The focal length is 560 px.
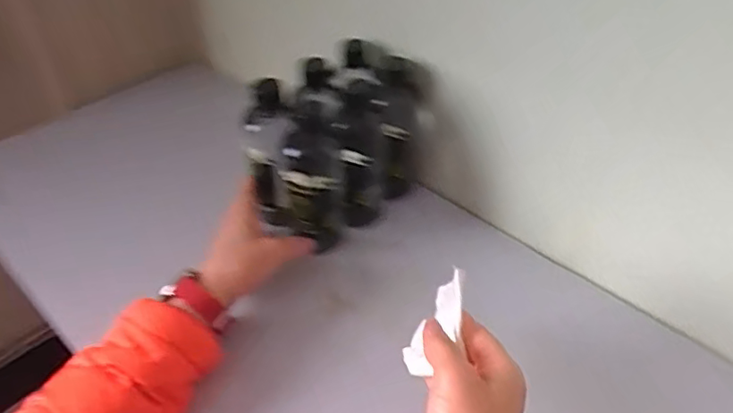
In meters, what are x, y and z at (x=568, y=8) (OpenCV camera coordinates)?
(0.187, -0.184, 0.518)

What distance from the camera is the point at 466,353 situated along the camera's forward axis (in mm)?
373

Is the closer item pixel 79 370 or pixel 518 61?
pixel 79 370

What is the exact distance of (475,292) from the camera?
23.00 inches

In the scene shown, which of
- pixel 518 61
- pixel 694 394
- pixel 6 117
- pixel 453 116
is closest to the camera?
pixel 694 394

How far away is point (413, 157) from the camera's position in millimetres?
643

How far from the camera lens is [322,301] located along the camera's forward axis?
21.79 inches

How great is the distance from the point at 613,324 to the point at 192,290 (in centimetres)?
38.6

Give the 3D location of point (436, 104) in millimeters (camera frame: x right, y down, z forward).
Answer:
(76, -112, 608)

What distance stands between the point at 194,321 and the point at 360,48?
34.8 cm

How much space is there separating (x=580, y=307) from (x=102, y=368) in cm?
42.7

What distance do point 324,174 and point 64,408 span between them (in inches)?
10.97

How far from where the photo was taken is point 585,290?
1.849 ft

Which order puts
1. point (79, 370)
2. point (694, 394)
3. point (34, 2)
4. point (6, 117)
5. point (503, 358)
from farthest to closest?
point (6, 117) → point (34, 2) → point (694, 394) → point (79, 370) → point (503, 358)

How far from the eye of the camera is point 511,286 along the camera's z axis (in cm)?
57.8

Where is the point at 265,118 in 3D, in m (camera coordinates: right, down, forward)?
(-0.101, -0.088, 0.555)

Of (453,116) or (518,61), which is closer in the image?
(518,61)

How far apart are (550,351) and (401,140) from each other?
264 mm

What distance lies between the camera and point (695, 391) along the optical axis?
0.471 metres

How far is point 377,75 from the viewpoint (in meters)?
0.602

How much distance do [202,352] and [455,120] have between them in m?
0.357

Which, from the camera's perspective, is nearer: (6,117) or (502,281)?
(502,281)

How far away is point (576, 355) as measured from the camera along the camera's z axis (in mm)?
500
